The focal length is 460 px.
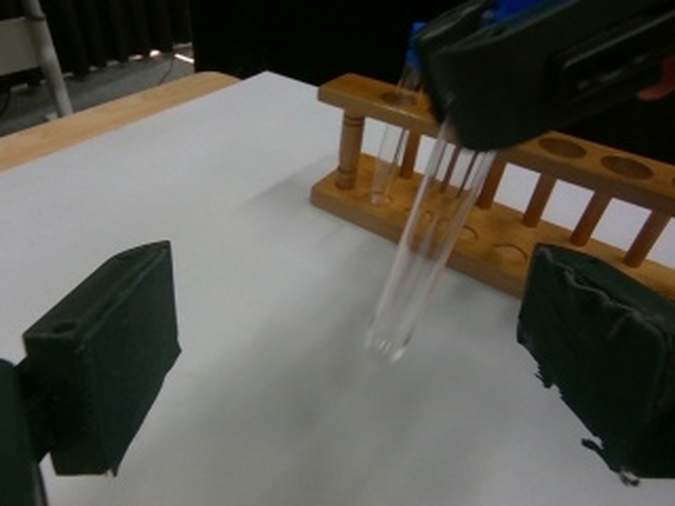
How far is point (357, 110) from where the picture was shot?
0.27 meters

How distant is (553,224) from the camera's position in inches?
12.32

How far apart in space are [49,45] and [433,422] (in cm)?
168.9

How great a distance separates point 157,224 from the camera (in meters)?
0.29

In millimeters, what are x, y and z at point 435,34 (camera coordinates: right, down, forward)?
(21, -48, 102)

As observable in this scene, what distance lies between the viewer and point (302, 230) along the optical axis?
0.997 ft

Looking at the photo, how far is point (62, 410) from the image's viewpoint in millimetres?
65

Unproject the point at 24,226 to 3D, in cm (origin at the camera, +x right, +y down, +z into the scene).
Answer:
(-20.2, -1.7, 28.1)

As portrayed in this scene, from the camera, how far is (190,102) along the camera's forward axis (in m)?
0.44

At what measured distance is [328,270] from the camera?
27.6cm

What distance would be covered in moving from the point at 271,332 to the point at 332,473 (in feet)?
0.26

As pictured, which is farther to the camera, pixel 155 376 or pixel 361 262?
pixel 361 262

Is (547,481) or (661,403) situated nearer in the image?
(661,403)

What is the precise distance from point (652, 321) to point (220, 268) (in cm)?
23.0

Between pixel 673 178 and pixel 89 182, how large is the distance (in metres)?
0.36

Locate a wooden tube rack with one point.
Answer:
(598, 199)

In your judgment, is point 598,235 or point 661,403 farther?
point 598,235

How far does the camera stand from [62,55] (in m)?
1.86
